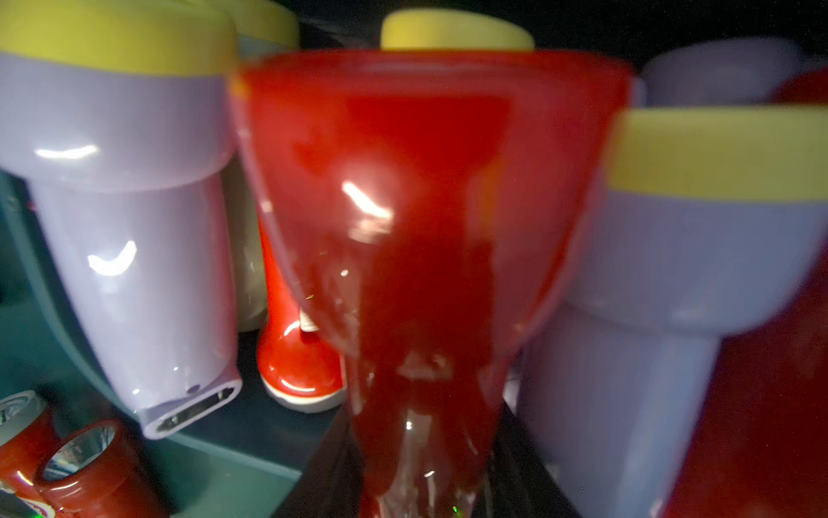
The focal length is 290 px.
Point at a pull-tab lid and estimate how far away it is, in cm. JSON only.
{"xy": [415, 29], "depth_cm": 7.4}
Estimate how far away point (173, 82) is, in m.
0.061
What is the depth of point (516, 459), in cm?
6.2
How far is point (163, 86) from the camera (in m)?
0.060
